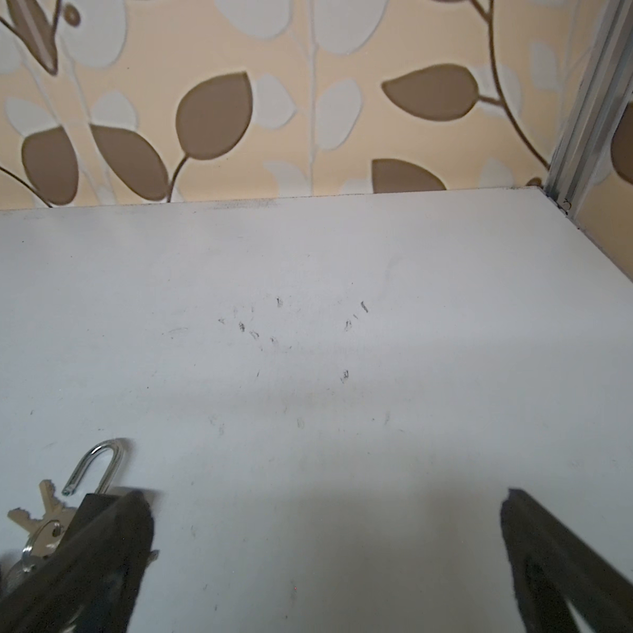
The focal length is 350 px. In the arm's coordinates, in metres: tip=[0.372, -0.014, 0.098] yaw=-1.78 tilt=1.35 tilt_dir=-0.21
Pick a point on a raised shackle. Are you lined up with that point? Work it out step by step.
Raised shackle: at (98, 466)
Going straight down, the gripper lands at: (328, 608)
Gap right in the picture: about -0.129 m
Gap up in the picture: about 0.063 m
Picture right, in the arm's axes = (cos(yaw), sin(yaw)) = (cos(-1.78), sin(-1.78)) = (-0.208, -0.978)
Picture up, in the arm's axes = (-sin(yaw), cos(yaw)) = (0.978, -0.208)
Move = gap right * picture right + gap up * picture up = -0.129 * (-0.208, -0.978) + 0.063 * (0.978, -0.208) = (0.088, 0.113) m
New position = tip + move = (0.372, -0.014) + (0.088, 0.113) = (0.460, 0.099) m
Distance to move = sqrt(0.088^2 + 0.113^2) = 0.143 m
Lined up (within 0.02 m)? 0.143 >= 0.02, so no
